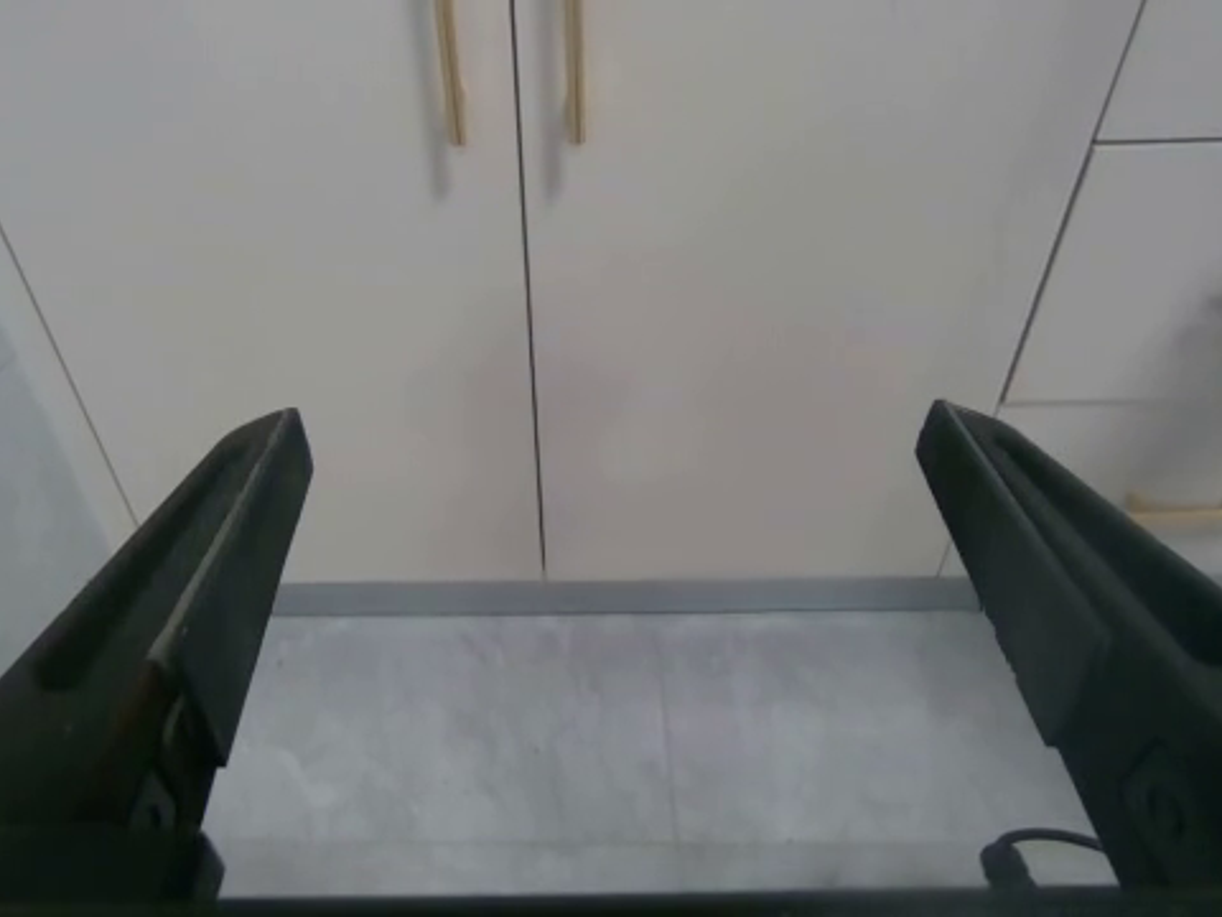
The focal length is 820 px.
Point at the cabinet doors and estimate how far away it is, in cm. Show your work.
Location: (765, 281)
Edge pixels: (533, 289), (1032, 289)
Size in pixels = 1032 − 533 = 499 px
Actual size ≈ 41.0 cm
Depth = focal length × actual size / size in pixels = 820 × 41.0 / 499 = 67.4 cm
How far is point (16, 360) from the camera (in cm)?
68.5
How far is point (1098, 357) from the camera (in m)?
0.715
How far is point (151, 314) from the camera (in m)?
0.669
